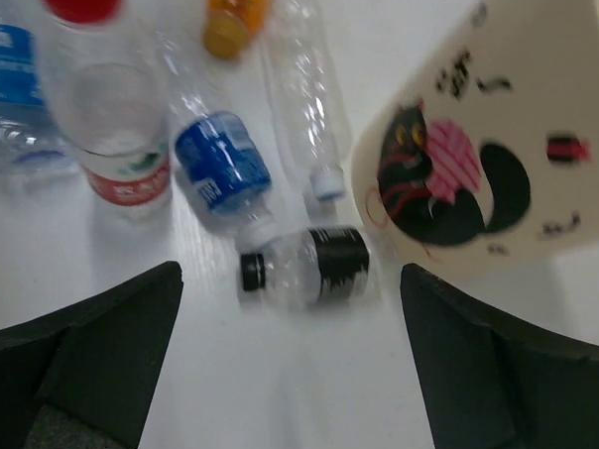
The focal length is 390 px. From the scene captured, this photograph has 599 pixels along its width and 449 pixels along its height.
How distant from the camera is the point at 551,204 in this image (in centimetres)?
22.8

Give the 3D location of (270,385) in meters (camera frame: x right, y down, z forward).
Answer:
(-0.025, 0.136, 0.328)

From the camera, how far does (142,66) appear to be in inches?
7.33

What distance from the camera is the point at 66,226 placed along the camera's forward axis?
321 mm

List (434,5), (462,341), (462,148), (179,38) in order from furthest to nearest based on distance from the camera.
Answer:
(434,5) → (179,38) → (462,148) → (462,341)

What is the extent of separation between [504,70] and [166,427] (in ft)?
1.11

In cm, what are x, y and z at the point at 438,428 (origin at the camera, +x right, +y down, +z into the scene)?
(3.9, 5.7, 10.7)

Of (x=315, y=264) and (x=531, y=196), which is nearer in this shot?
(x=531, y=196)

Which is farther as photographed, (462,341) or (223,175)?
(223,175)

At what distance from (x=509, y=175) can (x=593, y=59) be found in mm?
77

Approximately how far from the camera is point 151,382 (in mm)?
122

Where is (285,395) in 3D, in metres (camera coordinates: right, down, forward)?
(-0.012, 0.145, 0.329)

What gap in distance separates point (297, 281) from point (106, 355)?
0.23 m

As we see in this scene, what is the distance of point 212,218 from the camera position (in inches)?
13.96

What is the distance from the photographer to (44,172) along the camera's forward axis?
32.7 centimetres

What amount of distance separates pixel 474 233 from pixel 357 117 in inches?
7.78

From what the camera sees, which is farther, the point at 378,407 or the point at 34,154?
the point at 378,407

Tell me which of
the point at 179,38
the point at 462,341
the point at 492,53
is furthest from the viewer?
the point at 179,38

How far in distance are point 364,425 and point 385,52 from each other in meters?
0.41

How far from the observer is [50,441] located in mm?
77

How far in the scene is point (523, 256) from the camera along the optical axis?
0.29 m

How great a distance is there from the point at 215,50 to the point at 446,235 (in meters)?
0.28

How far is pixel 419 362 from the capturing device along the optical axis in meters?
0.12
